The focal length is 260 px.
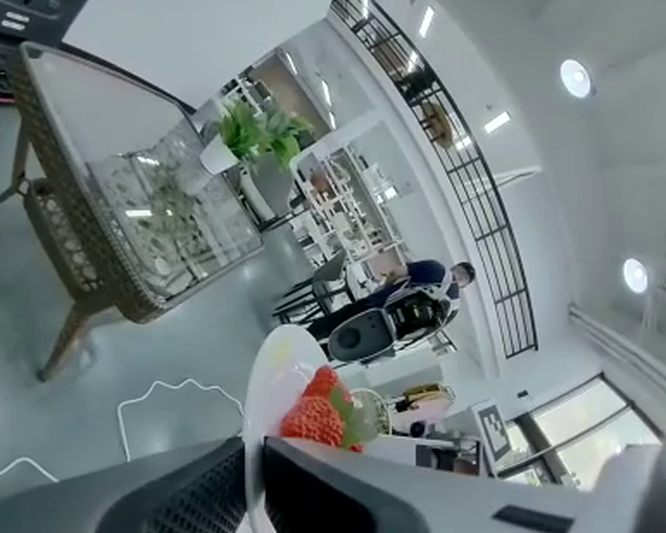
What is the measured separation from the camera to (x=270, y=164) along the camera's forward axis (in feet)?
5.63

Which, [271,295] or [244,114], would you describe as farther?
[271,295]

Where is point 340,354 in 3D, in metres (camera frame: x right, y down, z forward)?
(0.071, 0.604, 1.779)

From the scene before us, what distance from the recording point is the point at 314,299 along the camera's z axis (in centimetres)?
225.7

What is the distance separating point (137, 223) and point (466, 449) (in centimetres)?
52.6

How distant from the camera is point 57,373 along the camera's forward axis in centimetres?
46.2

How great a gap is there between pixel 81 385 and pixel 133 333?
328 mm

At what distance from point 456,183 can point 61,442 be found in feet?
18.85

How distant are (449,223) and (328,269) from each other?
3220 millimetres

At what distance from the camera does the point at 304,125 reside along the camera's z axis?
29.08 inches

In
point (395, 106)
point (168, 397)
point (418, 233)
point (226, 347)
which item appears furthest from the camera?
point (418, 233)

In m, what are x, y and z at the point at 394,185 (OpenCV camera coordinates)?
(1.249, -1.616, 5.419)

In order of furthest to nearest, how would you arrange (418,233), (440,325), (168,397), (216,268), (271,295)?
(418,233), (271,295), (440,325), (168,397), (216,268)

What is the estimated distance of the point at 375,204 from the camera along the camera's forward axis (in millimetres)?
5036

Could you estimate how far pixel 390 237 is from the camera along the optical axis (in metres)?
5.13

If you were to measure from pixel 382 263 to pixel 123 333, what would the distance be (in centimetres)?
507.5

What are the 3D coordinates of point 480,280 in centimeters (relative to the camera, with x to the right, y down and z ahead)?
(273.1, 18.6, 484.6)

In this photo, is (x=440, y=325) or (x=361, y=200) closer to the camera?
(x=440, y=325)

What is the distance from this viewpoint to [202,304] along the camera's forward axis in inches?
54.55

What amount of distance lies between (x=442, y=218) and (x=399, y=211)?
1.02 meters

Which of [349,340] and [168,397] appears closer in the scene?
[168,397]

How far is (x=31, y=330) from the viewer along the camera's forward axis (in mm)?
436

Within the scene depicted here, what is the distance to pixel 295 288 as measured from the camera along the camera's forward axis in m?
3.02
